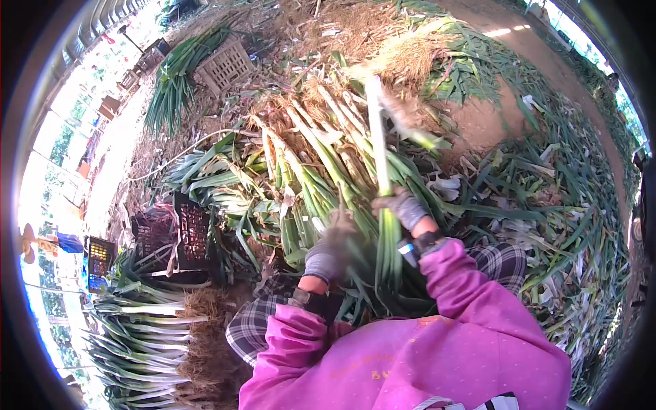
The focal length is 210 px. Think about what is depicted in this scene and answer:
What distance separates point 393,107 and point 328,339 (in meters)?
0.619

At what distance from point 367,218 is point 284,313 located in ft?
1.183

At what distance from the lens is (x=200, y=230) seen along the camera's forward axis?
819 mm

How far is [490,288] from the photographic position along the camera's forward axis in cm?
27.1

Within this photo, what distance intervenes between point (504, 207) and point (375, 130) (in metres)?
0.732

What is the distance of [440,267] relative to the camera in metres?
0.353

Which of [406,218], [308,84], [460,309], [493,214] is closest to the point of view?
[460,309]

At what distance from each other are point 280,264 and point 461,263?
660mm

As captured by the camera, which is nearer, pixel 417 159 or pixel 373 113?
pixel 373 113

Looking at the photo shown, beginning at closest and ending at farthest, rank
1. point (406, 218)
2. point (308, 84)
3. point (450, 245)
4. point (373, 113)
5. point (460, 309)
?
point (460, 309)
point (450, 245)
point (406, 218)
point (373, 113)
point (308, 84)

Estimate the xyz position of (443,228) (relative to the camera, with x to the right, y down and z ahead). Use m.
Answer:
(0.370, 0.058, 0.668)

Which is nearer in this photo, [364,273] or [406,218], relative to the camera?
[406,218]

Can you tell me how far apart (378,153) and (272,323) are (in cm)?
43.4

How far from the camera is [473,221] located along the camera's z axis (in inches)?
30.96

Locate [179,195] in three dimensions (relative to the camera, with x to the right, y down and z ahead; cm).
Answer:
(-66.0, -6.8, 69.2)

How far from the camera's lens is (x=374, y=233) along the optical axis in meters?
0.579

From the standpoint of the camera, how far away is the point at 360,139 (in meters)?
0.650

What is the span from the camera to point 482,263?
38.6cm

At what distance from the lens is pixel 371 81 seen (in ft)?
1.676

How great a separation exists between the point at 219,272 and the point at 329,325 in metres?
0.700

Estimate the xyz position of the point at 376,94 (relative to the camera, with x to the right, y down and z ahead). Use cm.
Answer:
(10.4, -31.9, 50.2)

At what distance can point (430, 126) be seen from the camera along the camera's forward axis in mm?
899

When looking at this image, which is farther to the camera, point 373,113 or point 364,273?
point 364,273
